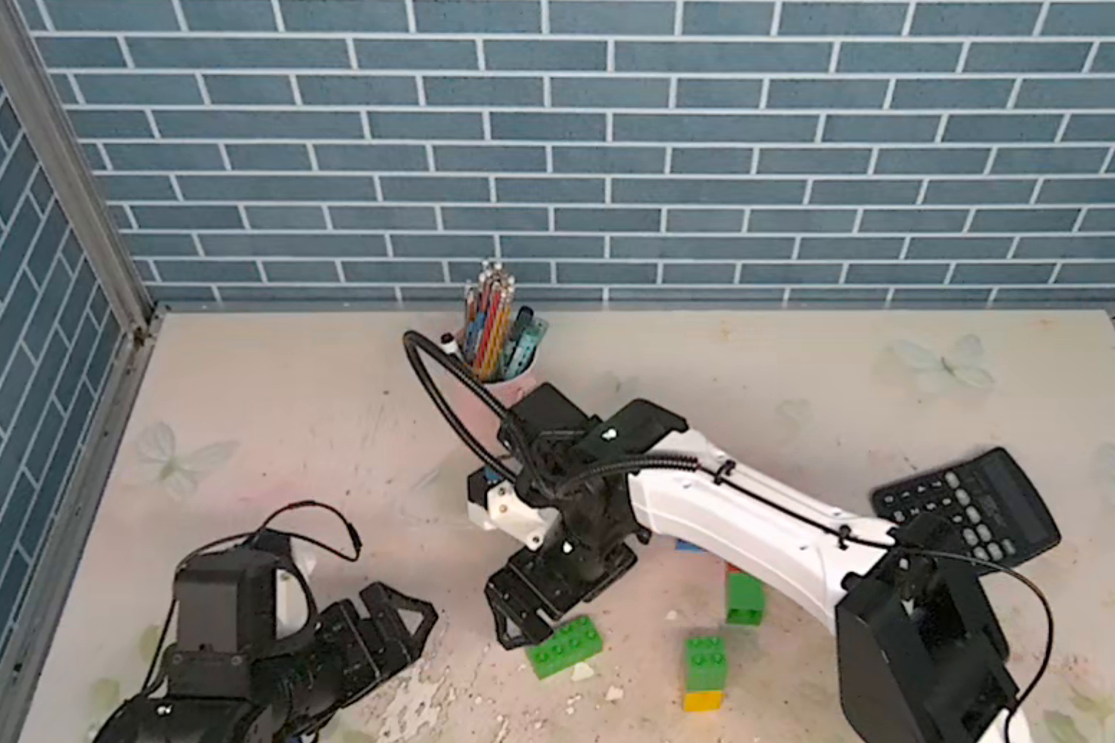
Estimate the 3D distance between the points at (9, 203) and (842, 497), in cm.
86.8
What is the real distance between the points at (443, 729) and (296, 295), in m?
0.587
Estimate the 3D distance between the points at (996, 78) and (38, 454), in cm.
102.5
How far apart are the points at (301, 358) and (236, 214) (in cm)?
17.3
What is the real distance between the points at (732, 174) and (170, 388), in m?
0.654
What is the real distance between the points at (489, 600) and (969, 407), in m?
0.593
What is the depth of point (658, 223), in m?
1.177
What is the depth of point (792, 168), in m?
1.123
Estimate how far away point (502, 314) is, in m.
1.013
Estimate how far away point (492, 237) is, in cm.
119.9
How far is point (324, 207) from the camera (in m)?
1.166
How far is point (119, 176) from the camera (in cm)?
112.2
